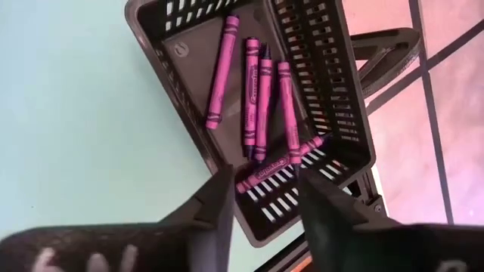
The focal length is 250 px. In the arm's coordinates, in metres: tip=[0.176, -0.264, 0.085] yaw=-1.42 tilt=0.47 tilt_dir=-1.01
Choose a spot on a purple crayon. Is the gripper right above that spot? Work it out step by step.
Purple crayon: at (214, 117)
Where the gripper would land: (212, 144)
Error right in the image: about -0.003 m
Error up in the image: about 0.021 m
Image right, in the arm's axes = (cos(yaw), sin(yaw)) = (cos(-1.42), sin(-1.42)) = (0.150, -0.989)
Image up, in the arm's axes = (-sin(yaw), cos(yaw)) = (0.989, 0.150)
Move = error right * image right + error up * image up = -0.003 * (0.150, -0.989) + 0.021 * (0.989, 0.150) = (0.020, 0.006) m
New position = tip + move = (0.176, -0.264) + (0.020, 0.006) = (0.196, -0.258) m
Distance to move = sqrt(0.020^2 + 0.006^2) = 0.021 m
Lined up (within 0.02 m)? 0.021 >= 0.02, so no
